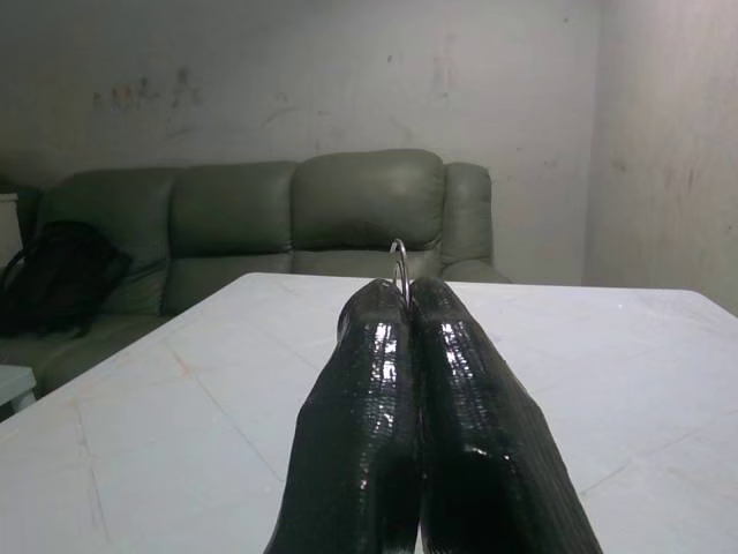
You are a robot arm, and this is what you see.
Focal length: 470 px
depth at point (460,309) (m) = 0.083
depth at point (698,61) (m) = 0.950
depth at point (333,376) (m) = 0.068
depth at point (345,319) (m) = 0.089
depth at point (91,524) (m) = 0.314
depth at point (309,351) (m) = 0.566
